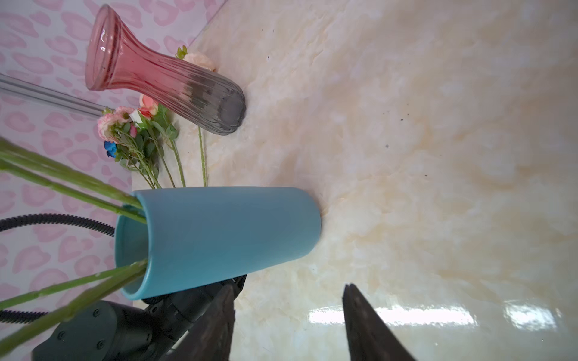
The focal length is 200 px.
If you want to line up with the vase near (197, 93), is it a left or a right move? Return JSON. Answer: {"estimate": "left"}
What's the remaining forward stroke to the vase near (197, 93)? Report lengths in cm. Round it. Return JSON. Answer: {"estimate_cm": 29}
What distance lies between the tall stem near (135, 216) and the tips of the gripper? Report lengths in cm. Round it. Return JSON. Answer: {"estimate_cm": 12}
